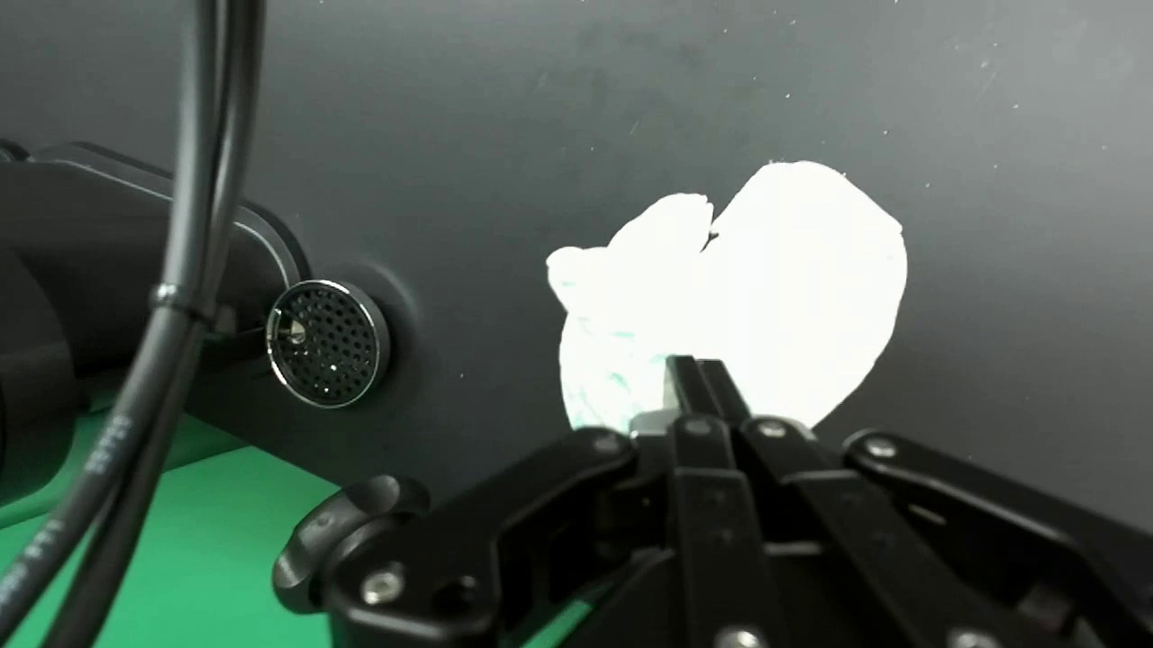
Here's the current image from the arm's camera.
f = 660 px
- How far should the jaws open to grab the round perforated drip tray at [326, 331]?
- 9.1 centimeters
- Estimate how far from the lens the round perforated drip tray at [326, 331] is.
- 46.0 centimeters
